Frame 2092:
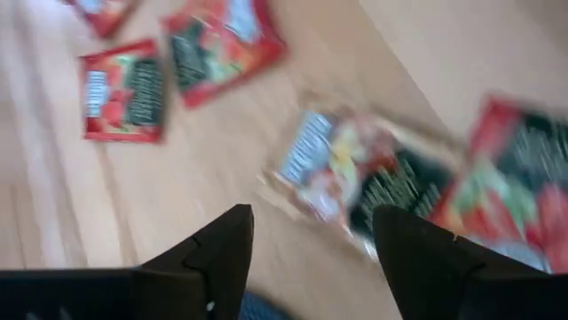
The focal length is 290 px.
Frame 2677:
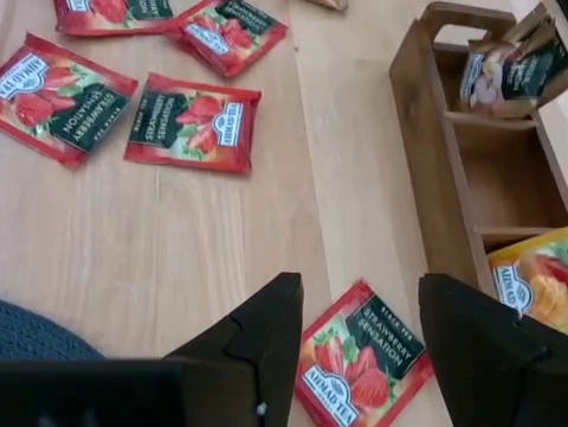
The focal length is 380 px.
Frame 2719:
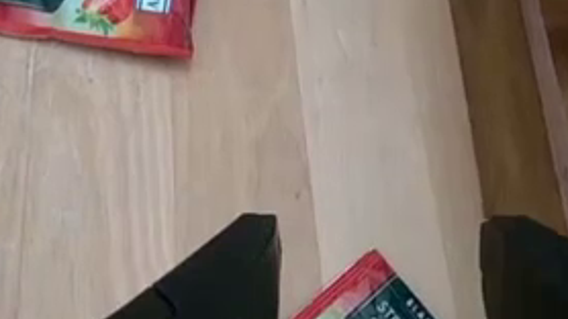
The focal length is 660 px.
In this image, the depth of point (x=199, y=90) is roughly 23.8 centimetres.
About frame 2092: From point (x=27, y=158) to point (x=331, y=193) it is 27.4 centimetres.
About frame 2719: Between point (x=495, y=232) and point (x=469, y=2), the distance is 18.5 centimetres.
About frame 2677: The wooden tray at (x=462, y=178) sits 20.7 centimetres from the camera.
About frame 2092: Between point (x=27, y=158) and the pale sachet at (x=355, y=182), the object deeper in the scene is point (x=27, y=158).
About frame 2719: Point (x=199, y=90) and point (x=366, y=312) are 9.6 centimetres apart.
